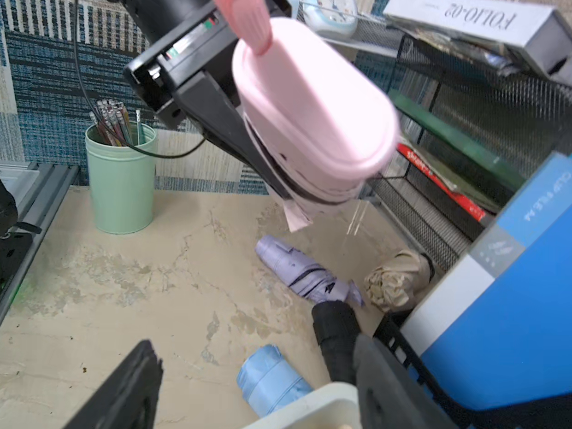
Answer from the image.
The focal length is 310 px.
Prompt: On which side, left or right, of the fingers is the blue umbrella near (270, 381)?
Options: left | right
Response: right

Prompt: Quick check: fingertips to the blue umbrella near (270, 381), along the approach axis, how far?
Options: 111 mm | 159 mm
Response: 159 mm

